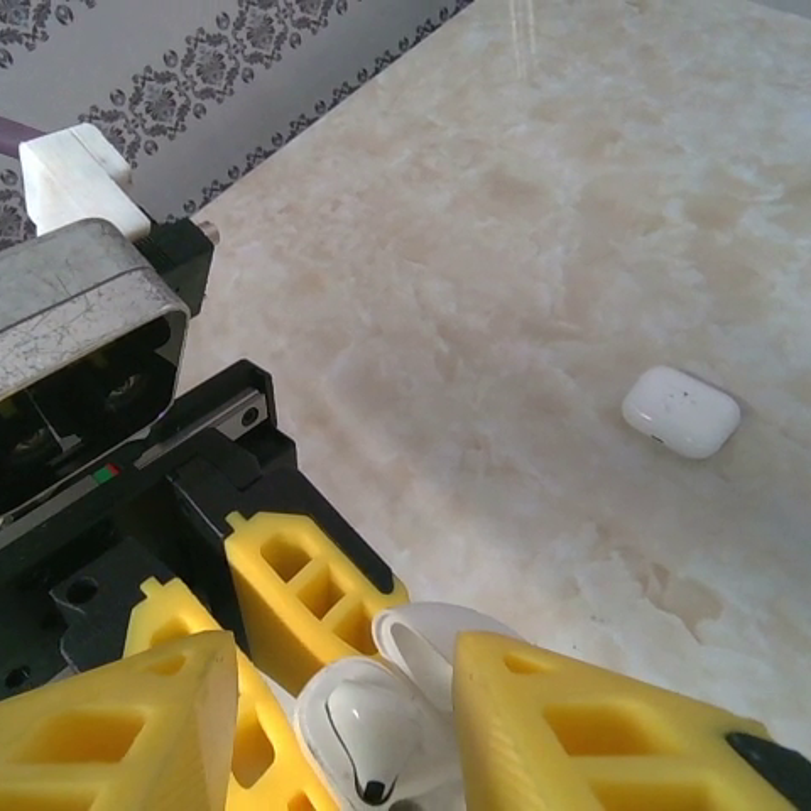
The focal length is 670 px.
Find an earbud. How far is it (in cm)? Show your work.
Location: (372, 717)
Edges: (346, 750), (418, 722)
Apparent size = sqrt((418 - 346)**2 + (750 - 722)**2) = 77 px
Physical size ~ 1.3 cm
Depth = focal length * physical size / apparent size = 670 * 1.3 / 77 = 11.3 cm
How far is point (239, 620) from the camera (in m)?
0.16
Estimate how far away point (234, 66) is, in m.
0.64
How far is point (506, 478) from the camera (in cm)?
41.9
